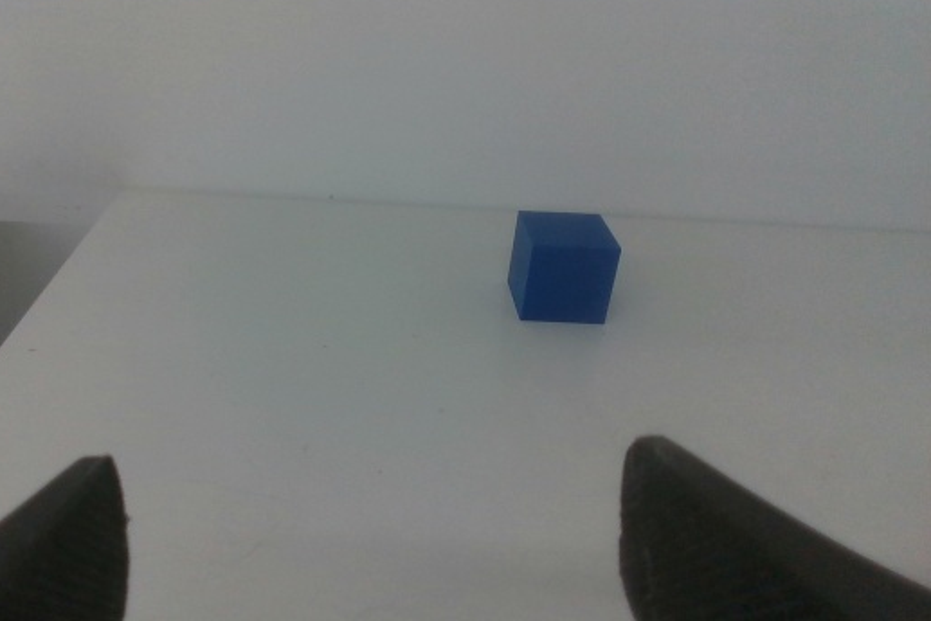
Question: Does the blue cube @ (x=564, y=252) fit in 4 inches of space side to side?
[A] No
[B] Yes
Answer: [B] Yes

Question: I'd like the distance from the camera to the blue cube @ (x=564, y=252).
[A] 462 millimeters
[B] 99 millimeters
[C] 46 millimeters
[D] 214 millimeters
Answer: [A] 462 millimeters

